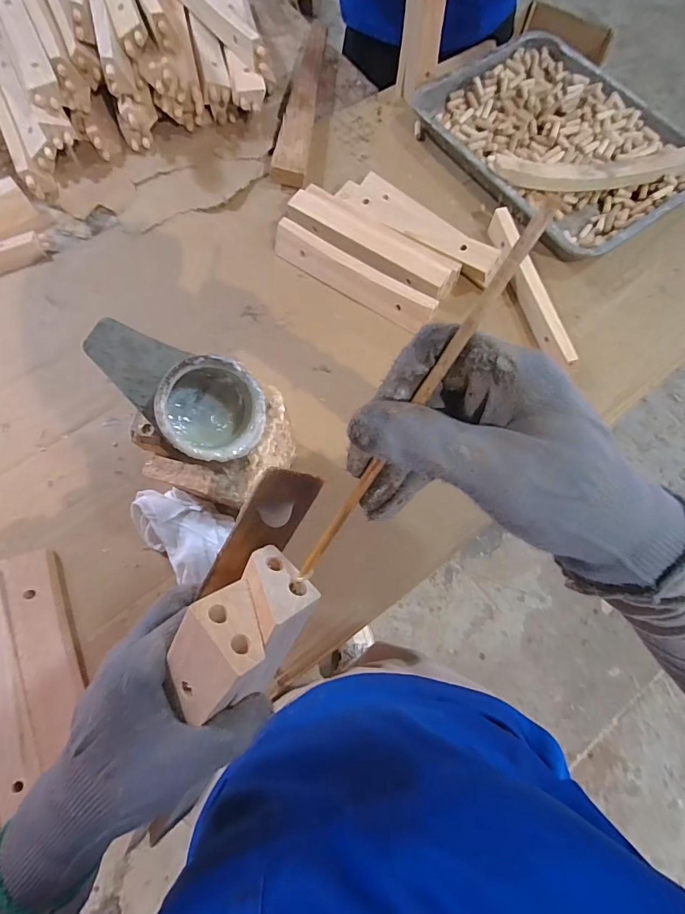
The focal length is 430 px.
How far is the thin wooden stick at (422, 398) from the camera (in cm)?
17.3
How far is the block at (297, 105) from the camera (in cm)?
69.5
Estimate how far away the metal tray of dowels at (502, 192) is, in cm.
65.5
